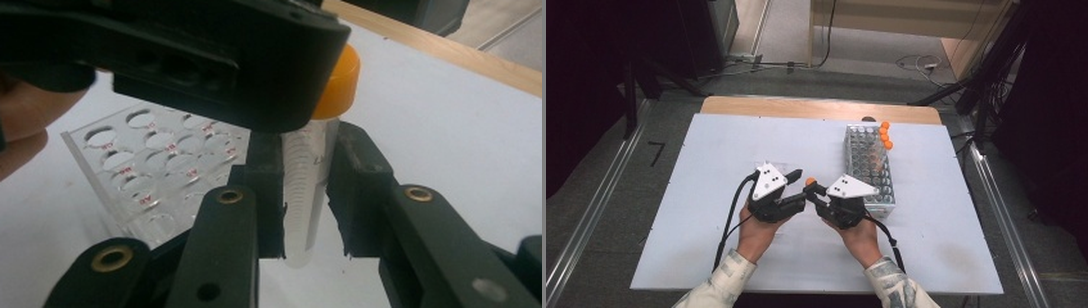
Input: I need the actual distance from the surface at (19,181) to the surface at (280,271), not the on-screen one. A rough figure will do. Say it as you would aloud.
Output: Nine inches.
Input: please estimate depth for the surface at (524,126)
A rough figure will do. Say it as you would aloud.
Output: Eleven inches.
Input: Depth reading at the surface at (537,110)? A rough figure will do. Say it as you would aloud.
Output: Eleven inches.
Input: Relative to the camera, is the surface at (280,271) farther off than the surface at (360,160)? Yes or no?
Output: Yes.
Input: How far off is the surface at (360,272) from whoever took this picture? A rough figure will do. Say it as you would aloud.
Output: Eight inches.
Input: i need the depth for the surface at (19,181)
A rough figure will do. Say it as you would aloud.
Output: Ten inches.
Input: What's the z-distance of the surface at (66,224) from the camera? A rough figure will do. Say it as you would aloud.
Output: Nine inches.
